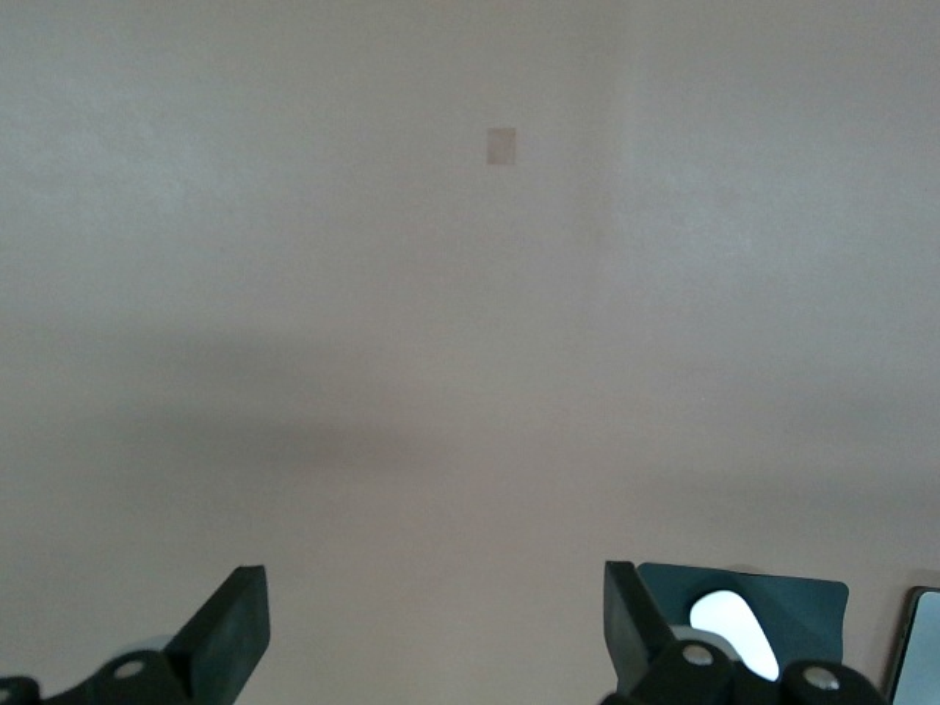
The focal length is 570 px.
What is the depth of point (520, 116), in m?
0.47
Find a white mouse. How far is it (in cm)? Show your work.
Location: (730, 623)
Opposite edges: (699, 599), (773, 652)
Apparent size = √((773 - 699)² + (652 - 599)²) = 91 px
Physical size ≈ 8.2 cm
Depth = focal length × physical size / apparent size = 570 × 8.2 / 91 = 51.4 cm
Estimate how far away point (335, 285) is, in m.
0.49
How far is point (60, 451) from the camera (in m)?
0.51
